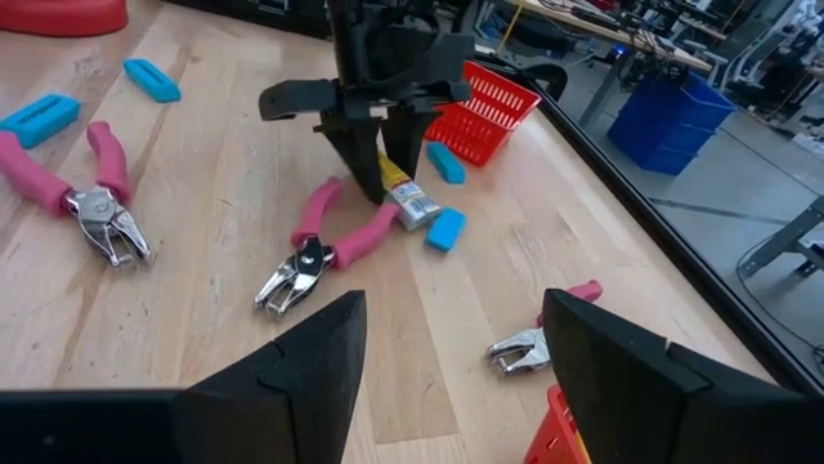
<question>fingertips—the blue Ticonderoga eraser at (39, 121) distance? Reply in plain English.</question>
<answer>roughly 331 millimeters</answer>
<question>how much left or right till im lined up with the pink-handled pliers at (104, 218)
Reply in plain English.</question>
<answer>I'd say 188 millimeters to the left.</answer>
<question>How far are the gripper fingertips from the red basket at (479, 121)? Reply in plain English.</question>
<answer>Around 339 millimeters to the red basket at (479, 121).</answer>
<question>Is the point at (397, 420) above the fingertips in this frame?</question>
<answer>No.</answer>
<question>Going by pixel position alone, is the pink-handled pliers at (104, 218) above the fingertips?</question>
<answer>Yes.</answer>
